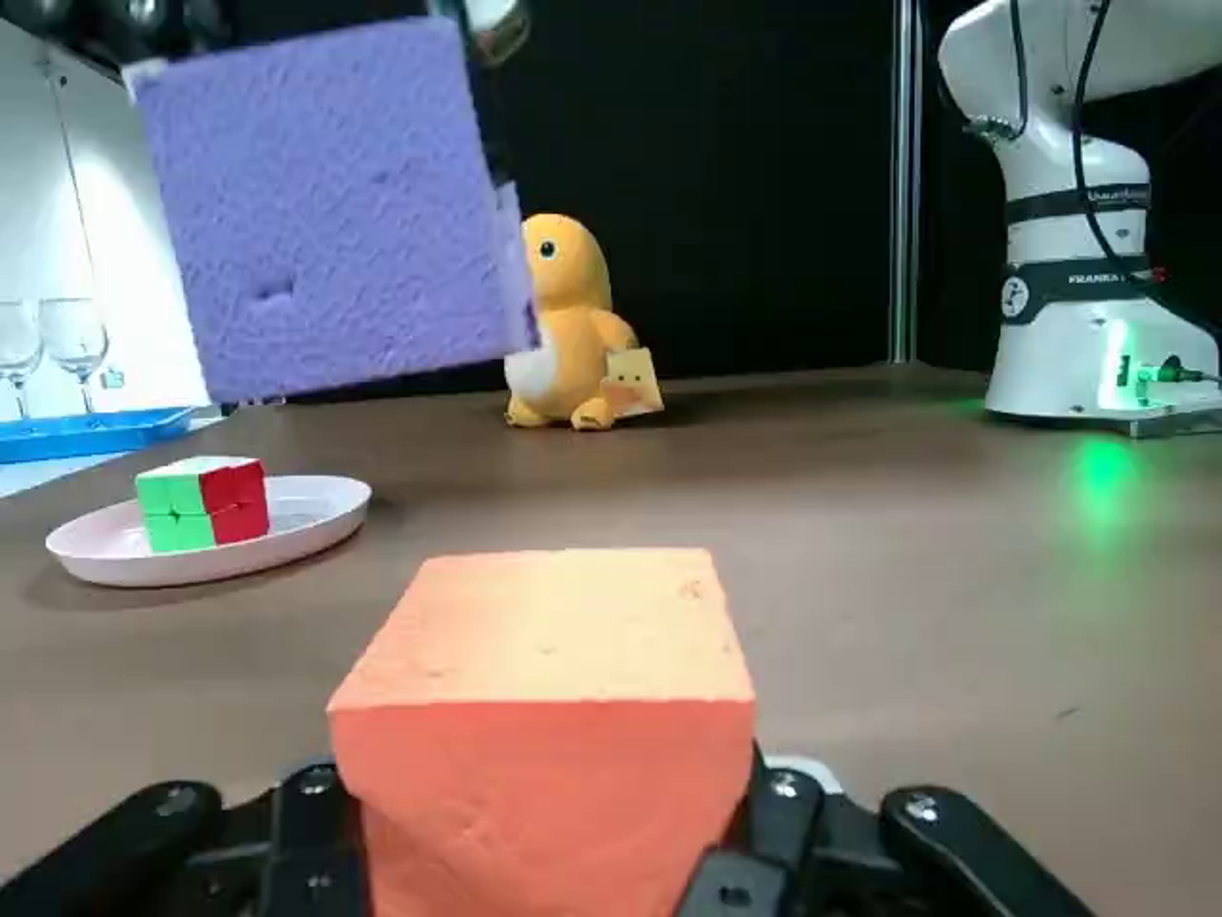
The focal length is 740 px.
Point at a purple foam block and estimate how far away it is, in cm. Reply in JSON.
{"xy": [350, 253], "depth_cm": 22.7}
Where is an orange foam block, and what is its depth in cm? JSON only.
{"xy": [545, 717], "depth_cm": 10.2}
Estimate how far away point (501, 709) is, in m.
0.10
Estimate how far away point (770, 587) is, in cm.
35.1
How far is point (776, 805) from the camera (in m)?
0.10
